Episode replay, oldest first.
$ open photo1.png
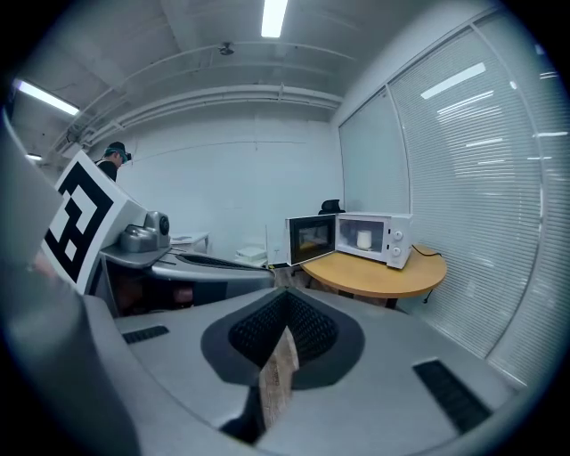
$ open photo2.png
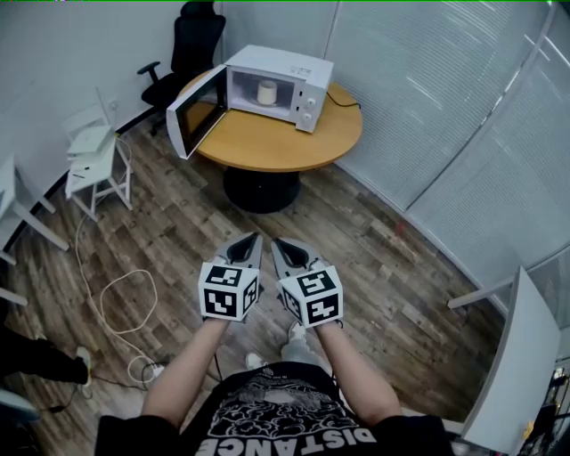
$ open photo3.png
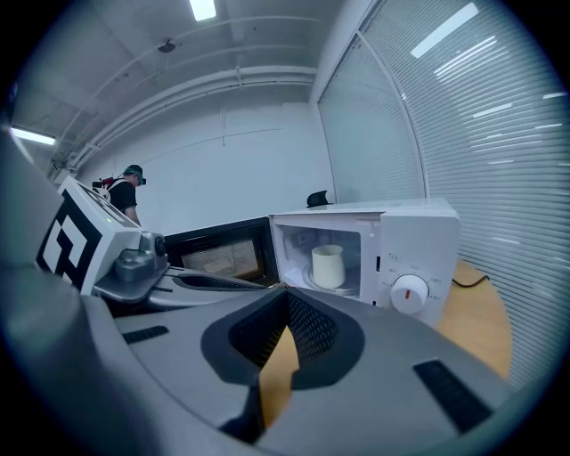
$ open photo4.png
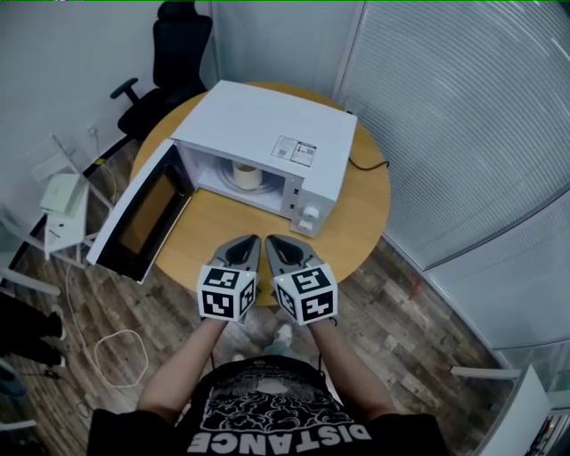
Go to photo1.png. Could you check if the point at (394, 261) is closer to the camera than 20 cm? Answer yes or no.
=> No.
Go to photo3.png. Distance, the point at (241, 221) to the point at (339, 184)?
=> 149 cm.
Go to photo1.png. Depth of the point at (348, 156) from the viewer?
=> 187 cm.
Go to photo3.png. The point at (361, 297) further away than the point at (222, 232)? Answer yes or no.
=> No.
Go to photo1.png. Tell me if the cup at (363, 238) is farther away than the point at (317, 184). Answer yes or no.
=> No.
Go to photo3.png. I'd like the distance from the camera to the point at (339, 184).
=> 157 cm.
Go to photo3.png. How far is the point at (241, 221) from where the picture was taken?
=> 39 cm.
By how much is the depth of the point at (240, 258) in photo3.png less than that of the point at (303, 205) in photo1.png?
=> 183 cm.
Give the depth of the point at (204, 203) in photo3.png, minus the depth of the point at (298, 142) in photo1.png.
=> -46 cm.
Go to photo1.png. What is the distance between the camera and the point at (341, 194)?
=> 214 cm.
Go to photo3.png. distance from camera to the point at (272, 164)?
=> 179 cm.
